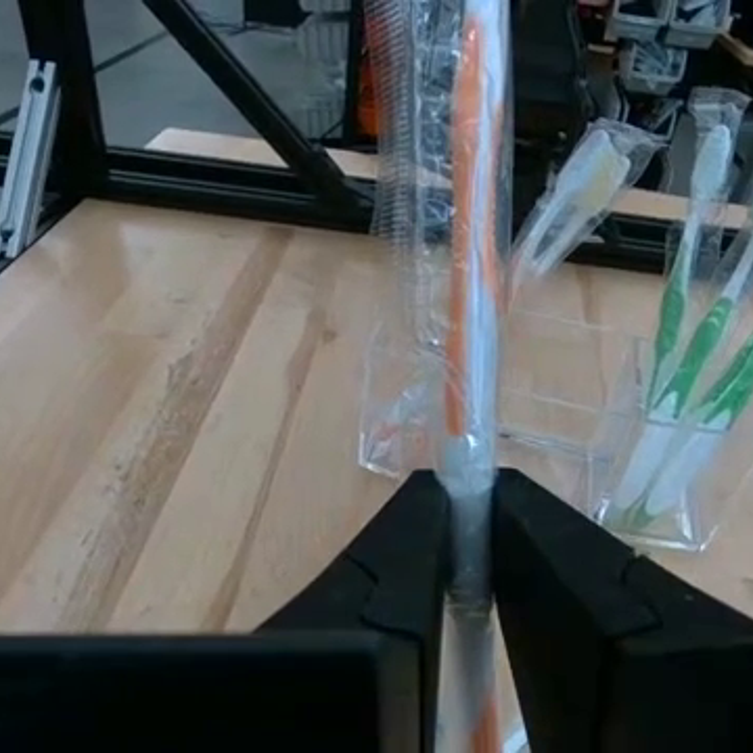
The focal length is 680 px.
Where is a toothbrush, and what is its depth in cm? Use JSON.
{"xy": [714, 155], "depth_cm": 29.6}
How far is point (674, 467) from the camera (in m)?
0.31
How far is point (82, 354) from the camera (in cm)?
40.3
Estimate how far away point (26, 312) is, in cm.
43.0
